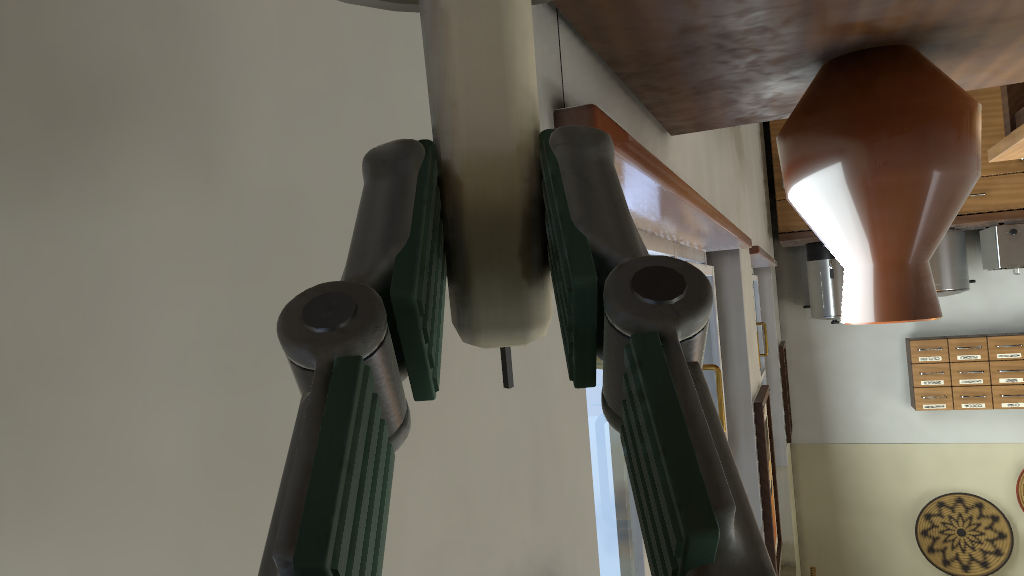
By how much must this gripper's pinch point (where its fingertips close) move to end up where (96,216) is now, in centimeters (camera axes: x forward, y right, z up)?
(3.6, -9.2, 0.6)

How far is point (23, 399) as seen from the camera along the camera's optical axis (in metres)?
0.153

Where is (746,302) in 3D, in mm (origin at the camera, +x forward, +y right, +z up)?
(2006, 630, -39)

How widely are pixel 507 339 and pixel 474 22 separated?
0.190 feet

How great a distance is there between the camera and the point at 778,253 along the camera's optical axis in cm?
420.6

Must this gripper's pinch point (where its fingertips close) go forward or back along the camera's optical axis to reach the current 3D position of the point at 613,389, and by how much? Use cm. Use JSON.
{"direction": "back", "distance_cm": 2.5}

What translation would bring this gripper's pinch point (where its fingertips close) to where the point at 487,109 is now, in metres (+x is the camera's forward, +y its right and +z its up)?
(-0.004, -0.001, 0.021)

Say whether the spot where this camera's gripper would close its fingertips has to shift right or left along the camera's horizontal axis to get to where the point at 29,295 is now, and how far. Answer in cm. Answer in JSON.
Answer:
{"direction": "left", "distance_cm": 9.7}

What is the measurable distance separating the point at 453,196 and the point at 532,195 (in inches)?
0.57

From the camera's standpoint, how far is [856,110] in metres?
0.620

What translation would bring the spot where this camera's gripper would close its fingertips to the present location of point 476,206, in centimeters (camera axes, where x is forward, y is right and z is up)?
(0.0, -0.3, 0.5)

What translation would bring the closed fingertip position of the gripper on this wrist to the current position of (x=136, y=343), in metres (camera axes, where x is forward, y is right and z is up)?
(0.043, -0.087, -0.023)

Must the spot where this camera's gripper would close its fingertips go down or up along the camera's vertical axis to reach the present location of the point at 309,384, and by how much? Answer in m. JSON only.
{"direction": "down", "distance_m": 0.023}

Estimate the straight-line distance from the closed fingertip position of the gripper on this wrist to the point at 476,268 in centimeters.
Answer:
0.8

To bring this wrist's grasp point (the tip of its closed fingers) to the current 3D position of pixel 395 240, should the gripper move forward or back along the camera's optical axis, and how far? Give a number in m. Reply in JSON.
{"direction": "back", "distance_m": 0.021}

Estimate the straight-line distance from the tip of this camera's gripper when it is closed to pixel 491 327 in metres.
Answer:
0.018

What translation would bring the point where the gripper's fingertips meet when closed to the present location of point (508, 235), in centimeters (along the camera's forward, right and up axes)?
(0.1, 0.3, 0.0)

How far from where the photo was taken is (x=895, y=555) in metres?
3.995

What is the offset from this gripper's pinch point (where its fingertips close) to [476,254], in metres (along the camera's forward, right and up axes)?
(0.002, -0.003, -0.004)
